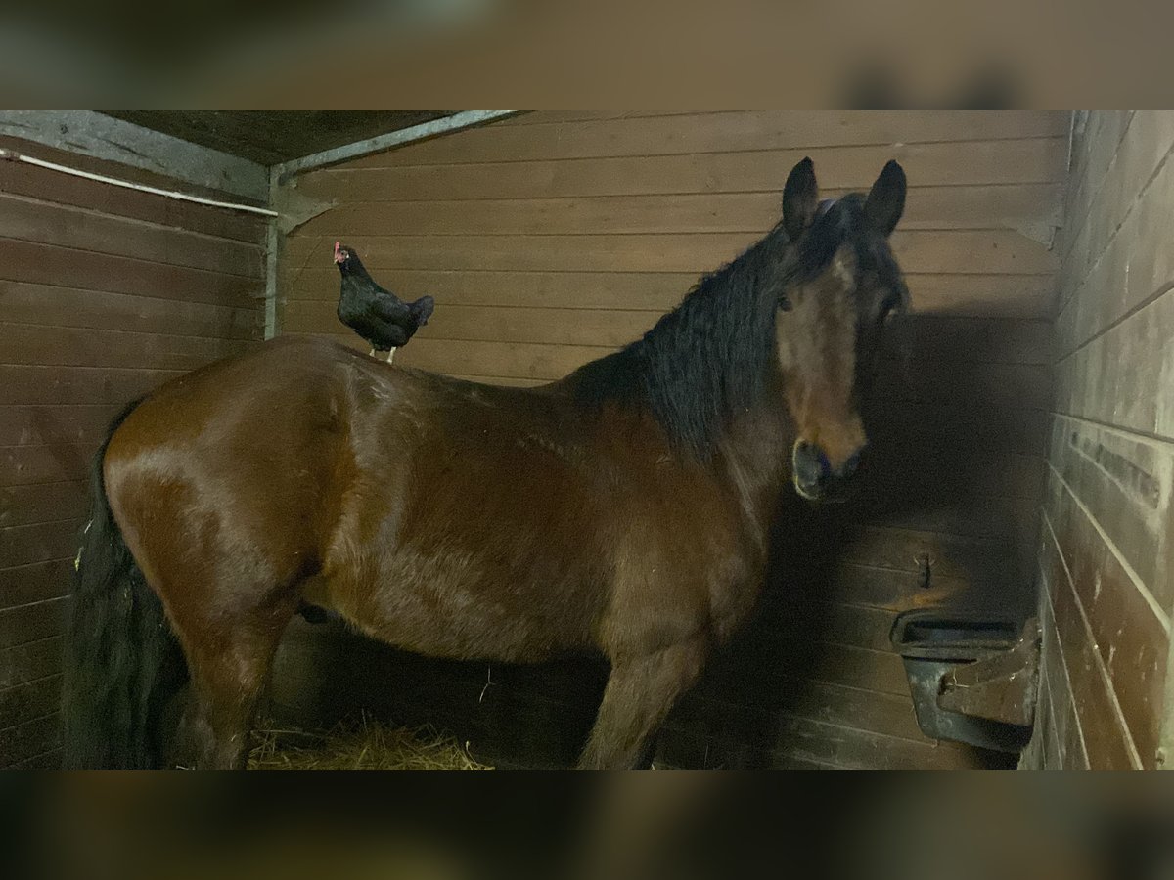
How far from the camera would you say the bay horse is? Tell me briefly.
1.9 m or so.

